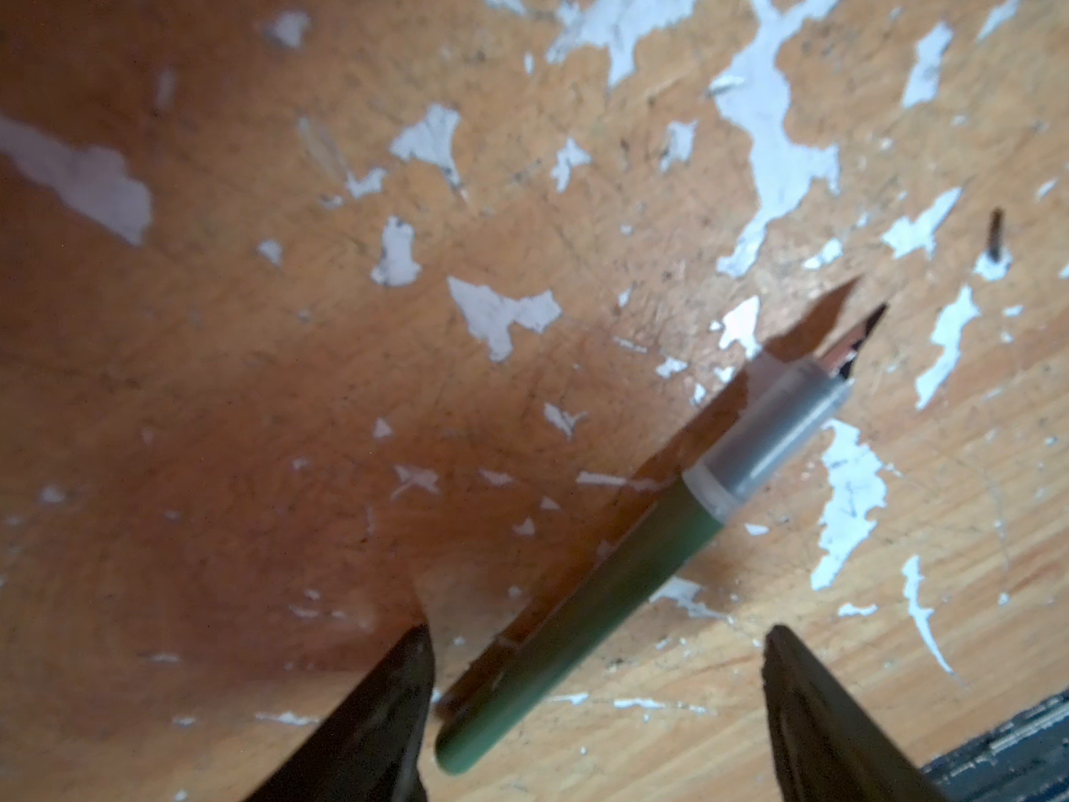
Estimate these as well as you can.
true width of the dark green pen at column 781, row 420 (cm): 1.2
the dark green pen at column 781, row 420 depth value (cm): 8.3
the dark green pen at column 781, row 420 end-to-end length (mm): 128
